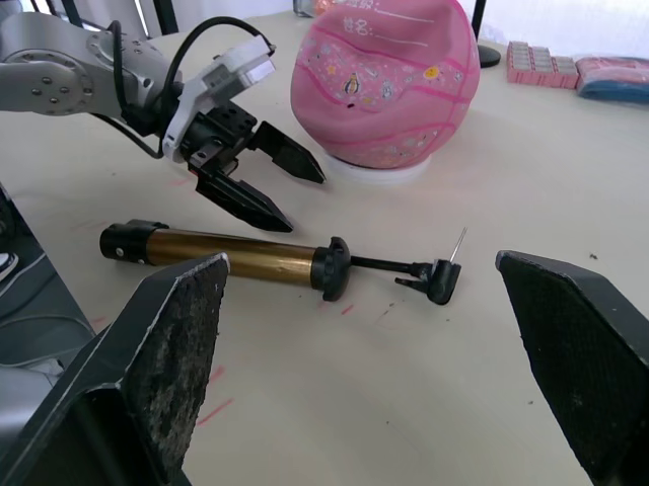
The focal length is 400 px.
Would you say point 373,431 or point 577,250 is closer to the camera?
point 373,431

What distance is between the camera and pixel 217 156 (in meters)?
0.279

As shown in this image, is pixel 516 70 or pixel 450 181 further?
pixel 516 70

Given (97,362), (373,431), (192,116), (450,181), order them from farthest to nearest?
(450,181) > (192,116) > (373,431) > (97,362)

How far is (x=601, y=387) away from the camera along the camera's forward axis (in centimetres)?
6.5

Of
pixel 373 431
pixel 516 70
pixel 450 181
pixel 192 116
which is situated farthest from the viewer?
pixel 516 70

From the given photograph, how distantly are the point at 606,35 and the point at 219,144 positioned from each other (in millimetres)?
673

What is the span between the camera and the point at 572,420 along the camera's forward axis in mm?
73

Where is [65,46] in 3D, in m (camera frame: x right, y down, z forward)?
(-0.167, -0.125, 0.252)

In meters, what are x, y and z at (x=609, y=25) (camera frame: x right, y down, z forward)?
(0.446, -0.335, 0.614)

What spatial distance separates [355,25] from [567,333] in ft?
1.160

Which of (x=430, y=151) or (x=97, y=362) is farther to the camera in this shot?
(x=430, y=151)

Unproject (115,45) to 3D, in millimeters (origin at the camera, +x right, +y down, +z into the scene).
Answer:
(-139, -130, 261)

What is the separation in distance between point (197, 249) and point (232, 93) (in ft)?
0.360

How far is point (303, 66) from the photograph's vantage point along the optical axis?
36.6cm

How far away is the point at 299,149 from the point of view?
0.340 metres

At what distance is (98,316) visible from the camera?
25.6 cm

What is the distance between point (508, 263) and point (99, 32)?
301 millimetres

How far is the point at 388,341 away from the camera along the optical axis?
0.241 m

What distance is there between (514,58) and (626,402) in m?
0.670

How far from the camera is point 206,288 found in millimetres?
87

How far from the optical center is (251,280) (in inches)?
10.92

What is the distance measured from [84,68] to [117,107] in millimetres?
33
